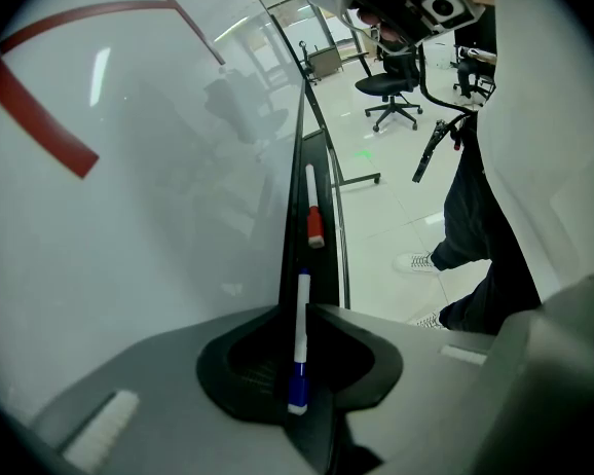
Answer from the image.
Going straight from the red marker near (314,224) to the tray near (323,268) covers 1.7 in.
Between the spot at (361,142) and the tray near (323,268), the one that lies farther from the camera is the spot at (361,142).
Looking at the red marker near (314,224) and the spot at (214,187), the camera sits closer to the spot at (214,187).
